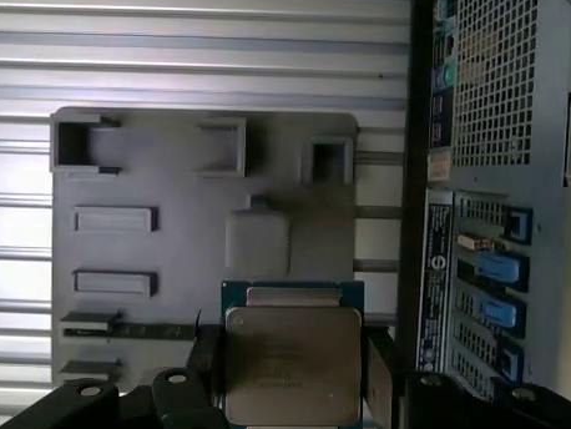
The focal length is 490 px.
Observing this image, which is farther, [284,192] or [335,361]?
[284,192]

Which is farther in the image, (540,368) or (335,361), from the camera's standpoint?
(540,368)

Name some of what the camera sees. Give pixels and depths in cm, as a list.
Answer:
- cpu (289, 361): 15.8 cm

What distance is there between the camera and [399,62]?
0.357m

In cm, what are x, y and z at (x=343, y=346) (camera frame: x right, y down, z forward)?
(1.8, 4.1, 15.8)

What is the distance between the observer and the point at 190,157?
0.348 m

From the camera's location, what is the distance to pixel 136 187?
0.348 metres

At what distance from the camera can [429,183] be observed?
0.342 metres

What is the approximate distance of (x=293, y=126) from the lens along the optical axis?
0.351 metres

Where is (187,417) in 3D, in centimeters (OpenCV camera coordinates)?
(-1.9, 3.9, 9.6)

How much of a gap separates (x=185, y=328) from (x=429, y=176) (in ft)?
0.662

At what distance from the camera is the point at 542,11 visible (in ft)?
0.681

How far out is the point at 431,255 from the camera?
0.350m

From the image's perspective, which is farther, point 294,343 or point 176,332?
point 176,332

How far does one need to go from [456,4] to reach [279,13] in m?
0.120

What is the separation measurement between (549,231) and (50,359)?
13.37 inches

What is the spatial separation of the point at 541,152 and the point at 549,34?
48mm

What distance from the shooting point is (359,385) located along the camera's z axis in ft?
0.525
